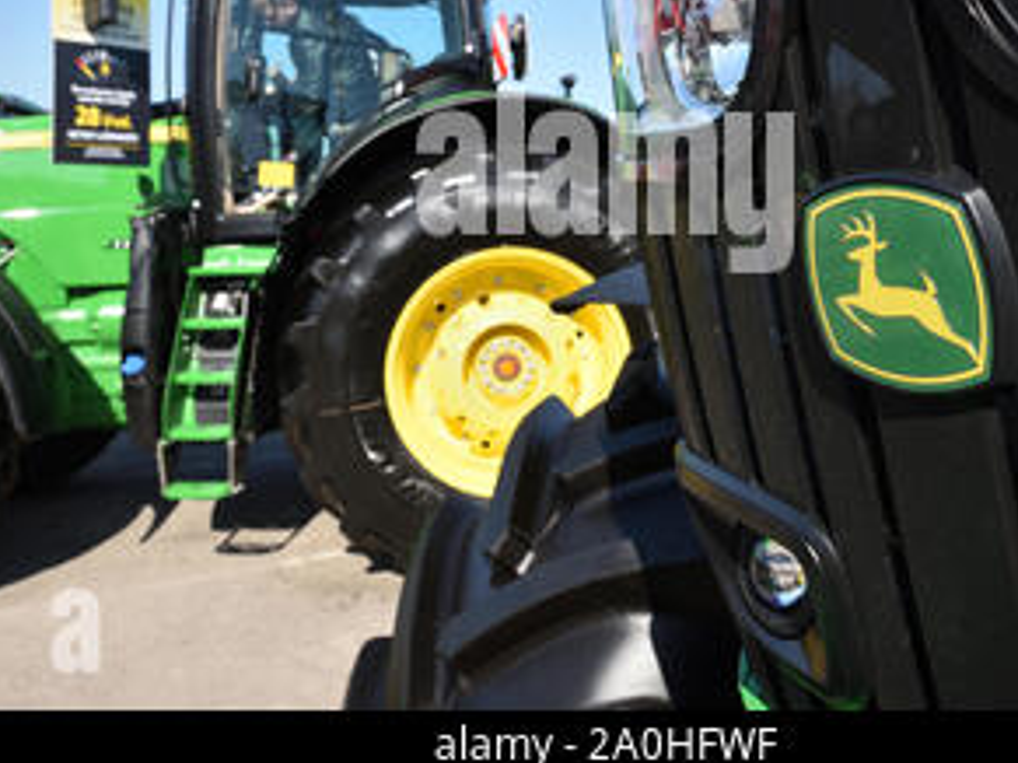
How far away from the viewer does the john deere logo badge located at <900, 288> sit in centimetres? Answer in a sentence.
In camera coordinates, the john deere logo badge located at <900, 288> has a depth of 94.4 cm.
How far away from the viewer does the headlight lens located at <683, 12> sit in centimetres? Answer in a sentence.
In camera coordinates, the headlight lens located at <683, 12> has a depth of 110.2 cm.
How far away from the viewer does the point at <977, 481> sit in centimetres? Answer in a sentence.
In camera coordinates, the point at <977, 481> has a depth of 94.9 cm.
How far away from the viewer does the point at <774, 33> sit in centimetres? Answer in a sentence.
In camera coordinates, the point at <774, 33> has a depth of 100.6 cm.
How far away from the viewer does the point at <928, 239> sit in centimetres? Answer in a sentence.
In camera coordinates, the point at <928, 239> has a depth of 92.7 cm.
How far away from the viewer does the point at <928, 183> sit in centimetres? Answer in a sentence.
In camera coordinates, the point at <928, 183> has a depth of 92.6 cm.
